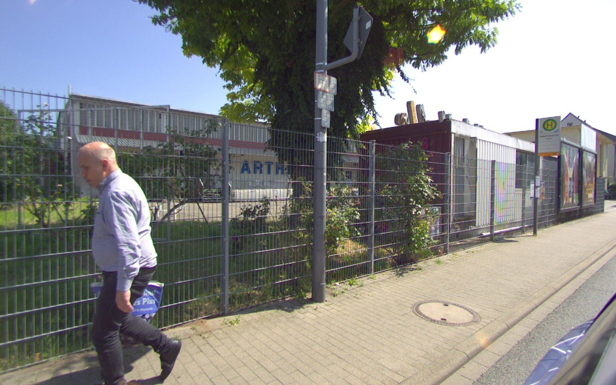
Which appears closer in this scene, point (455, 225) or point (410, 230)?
point (410, 230)

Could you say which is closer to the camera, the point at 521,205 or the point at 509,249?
the point at 509,249

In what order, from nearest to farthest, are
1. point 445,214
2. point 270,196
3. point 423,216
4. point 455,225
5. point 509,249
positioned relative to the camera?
point 270,196, point 423,216, point 445,214, point 509,249, point 455,225

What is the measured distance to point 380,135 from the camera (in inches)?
378

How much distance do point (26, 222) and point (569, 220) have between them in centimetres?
2011

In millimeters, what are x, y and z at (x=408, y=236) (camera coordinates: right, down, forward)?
(1831, 783, 5958)

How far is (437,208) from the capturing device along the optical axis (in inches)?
301

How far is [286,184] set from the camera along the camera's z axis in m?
3.96

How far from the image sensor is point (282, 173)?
13.0ft

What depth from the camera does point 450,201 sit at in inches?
271

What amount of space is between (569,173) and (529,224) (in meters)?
5.02

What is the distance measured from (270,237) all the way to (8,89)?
18.3 feet

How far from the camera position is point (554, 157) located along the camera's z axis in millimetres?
13898

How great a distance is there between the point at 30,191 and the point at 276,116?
20.8 feet

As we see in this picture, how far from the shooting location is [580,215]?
15.0 metres

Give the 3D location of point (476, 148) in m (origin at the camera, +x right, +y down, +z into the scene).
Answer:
(4.45, -1.11, 8.58)

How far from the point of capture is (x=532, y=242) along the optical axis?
8.44 metres

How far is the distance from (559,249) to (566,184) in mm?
7147

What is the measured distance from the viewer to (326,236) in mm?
7522

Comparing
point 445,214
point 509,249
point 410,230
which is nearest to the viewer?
point 410,230

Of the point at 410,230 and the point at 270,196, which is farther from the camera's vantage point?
the point at 410,230

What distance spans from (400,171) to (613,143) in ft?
198

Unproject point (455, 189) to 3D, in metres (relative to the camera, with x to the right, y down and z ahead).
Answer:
(3.64, -0.08, 8.03)
